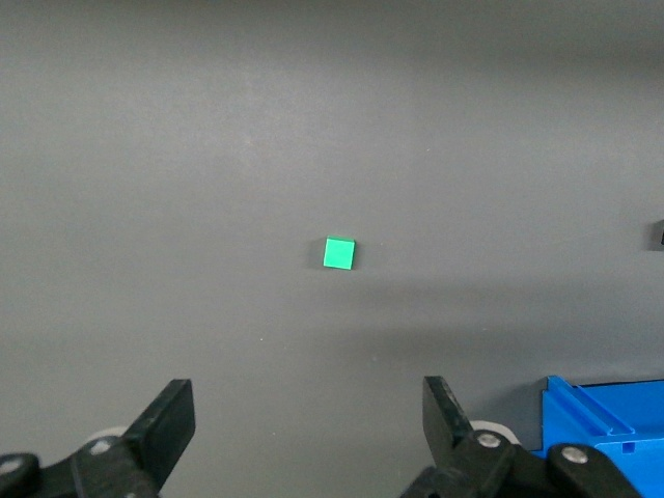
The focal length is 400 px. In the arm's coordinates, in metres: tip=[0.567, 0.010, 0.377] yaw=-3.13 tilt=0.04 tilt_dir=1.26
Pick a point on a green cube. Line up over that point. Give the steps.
Green cube: at (339, 249)
Going straight down, the gripper lands at: (330, 266)
Offset right in the picture ~ 0.012 m
Offset up in the picture ~ 0.023 m
Picture right, in the arm's axes = (cos(yaw), sin(yaw)) = (cos(-3.13), sin(-3.13)) = (-1.000, -0.012)
Picture up, in the arm's axes = (-sin(yaw), cos(yaw)) = (0.012, -1.000)
Move = offset right * picture right + offset up * picture up = 0.012 * (-1.000, -0.012) + 0.023 * (0.012, -1.000) = (-0.012, -0.023) m
Goal = tip + move = (0.567, 0.010) + (-0.012, -0.023) = (0.555, -0.013) m
Length of the move = sqrt((-0.012)**2 + (-0.023)**2) = 0.026 m
Lined up to begin with (within 0.02 m)? 0.026 >= 0.02, so no
